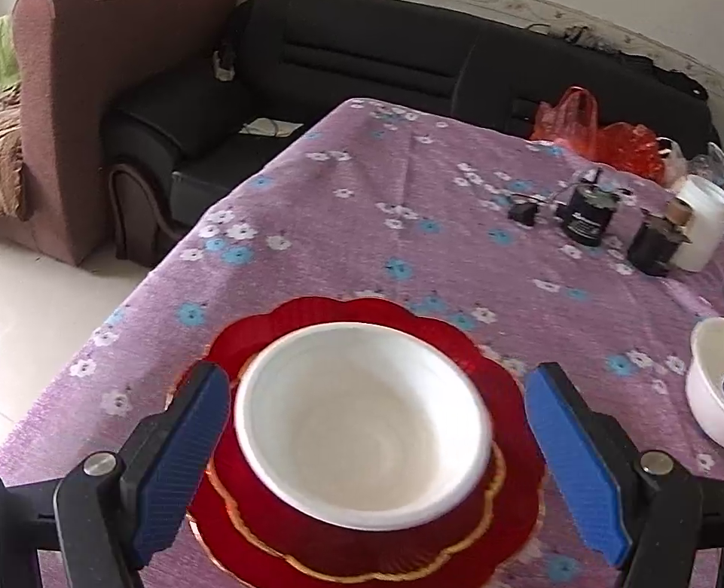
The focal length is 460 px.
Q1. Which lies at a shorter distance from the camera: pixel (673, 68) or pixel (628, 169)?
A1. pixel (628, 169)

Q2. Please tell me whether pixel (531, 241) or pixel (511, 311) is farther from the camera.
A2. pixel (531, 241)

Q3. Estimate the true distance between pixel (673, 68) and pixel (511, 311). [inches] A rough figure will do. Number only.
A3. 69

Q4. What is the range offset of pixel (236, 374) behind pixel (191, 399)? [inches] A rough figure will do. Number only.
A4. 7

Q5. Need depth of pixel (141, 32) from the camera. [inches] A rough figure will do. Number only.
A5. 45

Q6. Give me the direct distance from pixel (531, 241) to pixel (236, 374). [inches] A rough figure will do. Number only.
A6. 14

